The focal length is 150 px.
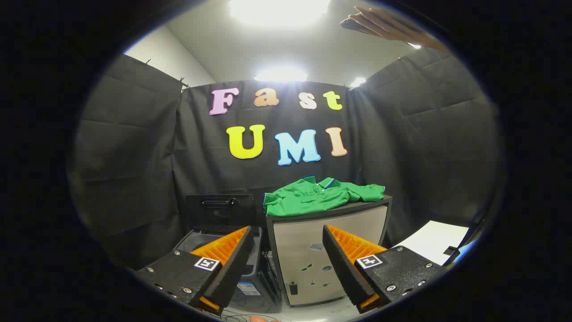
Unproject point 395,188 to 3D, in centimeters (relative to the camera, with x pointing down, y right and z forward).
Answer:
(18.7, 81.9, 91.2)

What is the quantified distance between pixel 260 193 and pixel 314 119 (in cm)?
87.0

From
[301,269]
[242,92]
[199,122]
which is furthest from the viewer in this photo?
[242,92]

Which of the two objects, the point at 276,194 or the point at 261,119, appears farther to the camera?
the point at 261,119

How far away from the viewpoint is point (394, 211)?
0.88 meters

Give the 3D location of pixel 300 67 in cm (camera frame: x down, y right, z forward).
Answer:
(-236.0, 21.7, 236.2)

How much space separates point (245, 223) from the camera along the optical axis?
58.1cm

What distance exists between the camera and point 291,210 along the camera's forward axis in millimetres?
368

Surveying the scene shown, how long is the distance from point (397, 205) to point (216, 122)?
166.9cm

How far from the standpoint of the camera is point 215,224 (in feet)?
1.87

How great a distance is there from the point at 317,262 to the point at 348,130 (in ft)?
4.11

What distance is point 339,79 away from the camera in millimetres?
2638

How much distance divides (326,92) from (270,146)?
921mm

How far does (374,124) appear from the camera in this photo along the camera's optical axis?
1.11m

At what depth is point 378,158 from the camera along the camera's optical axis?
107.0 centimetres

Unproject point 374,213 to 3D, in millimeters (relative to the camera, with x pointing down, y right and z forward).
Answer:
(172, 271, 391)

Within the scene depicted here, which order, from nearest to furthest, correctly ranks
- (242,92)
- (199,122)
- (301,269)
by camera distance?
(301,269)
(199,122)
(242,92)

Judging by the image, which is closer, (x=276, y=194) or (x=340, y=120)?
(x=276, y=194)

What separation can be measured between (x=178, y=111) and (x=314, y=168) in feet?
4.29

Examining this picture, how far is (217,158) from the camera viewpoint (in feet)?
3.49

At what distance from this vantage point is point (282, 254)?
38.8cm

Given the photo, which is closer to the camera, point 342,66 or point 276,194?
point 276,194

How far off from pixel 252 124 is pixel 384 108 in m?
1.18
